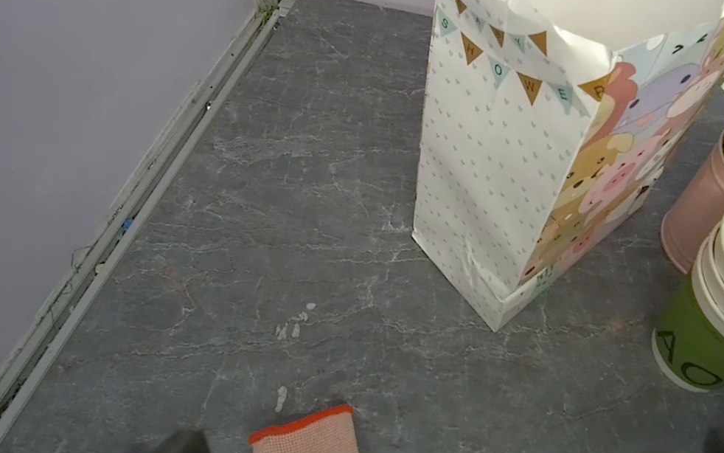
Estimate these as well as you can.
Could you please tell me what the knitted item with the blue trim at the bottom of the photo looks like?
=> The knitted item at the bottom is pale with an orange-red trim, not a blue one.
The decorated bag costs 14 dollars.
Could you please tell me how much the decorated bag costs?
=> The decorated bag costs 14 dollars.
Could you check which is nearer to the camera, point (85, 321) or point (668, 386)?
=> Point (668, 386)
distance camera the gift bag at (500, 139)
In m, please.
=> 0.272 m
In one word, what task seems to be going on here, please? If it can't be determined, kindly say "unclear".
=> Unclear
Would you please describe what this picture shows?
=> A white paper bag decorated with bunting and cartoon animals stands on a dark grey marbled surface, with a pink container and a green and white container at the right and part of a knitted item with an orange-red edge at the bottom.
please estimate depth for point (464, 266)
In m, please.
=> 0.393 m
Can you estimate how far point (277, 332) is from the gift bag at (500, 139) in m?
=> 0.238 m
